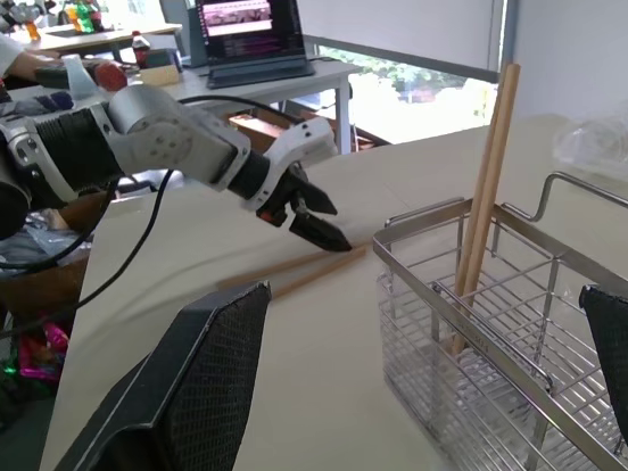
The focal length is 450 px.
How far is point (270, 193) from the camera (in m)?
0.44
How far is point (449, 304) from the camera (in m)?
0.22
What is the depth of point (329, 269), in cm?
49.2
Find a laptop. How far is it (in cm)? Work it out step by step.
Position in the image: (254, 36)
Opposite edges: (205, 44), (301, 32)
Apparent size = sqrt((301 - 205)^2 + (44 - 32)^2) = 97 px
Physical size ≈ 27.0 cm
Distance from the camera = focal length * physical size / apparent size = 450 * 27.0 / 97 = 125.3 cm
